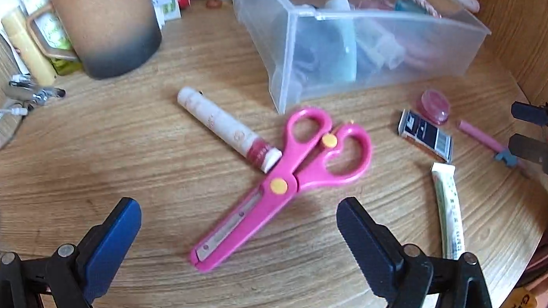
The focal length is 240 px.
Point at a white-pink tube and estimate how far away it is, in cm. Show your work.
Location: (227, 130)
Endpoints: (219, 138), (234, 118)
Size in the image = sqrt((234 - 219)^2 + (138 - 118)^2) = 25 px
Actual size: about 1.6 cm
Depth = focal length * actual size / size in the image = 240 * 1.6 / 25 = 15.4 cm
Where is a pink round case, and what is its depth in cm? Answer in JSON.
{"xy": [435, 105], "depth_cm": 15.0}
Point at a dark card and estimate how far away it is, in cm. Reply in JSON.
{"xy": [425, 135], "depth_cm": 14.0}
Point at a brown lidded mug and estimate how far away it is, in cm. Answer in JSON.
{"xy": [106, 12], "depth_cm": 14.9}
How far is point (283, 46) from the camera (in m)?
0.126
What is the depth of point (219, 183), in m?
0.138
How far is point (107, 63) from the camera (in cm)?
18.3
